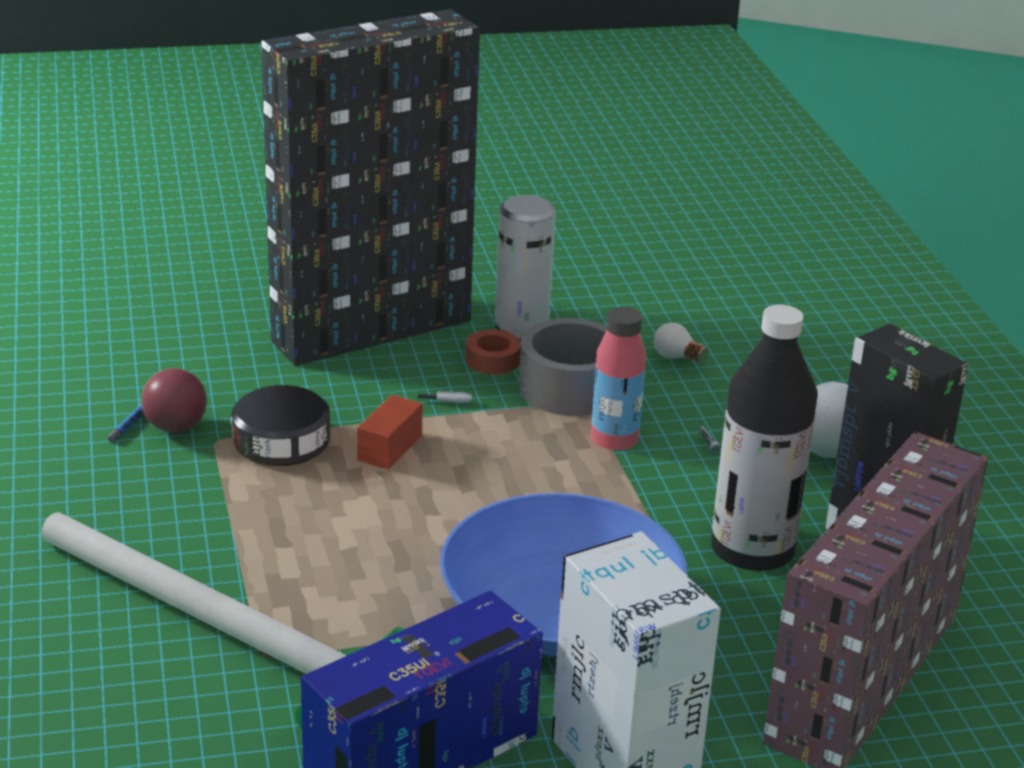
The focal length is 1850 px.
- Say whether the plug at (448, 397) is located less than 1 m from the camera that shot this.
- no
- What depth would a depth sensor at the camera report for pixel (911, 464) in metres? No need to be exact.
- 1.4 m
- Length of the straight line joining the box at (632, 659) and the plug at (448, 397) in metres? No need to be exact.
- 0.5 m
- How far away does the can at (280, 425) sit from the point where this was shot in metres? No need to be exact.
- 1.6 m
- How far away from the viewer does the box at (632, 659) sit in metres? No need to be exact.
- 1.2 m
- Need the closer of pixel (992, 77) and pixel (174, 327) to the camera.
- pixel (174, 327)
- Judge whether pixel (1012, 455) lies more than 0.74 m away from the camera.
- yes
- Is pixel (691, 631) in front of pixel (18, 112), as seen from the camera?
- yes
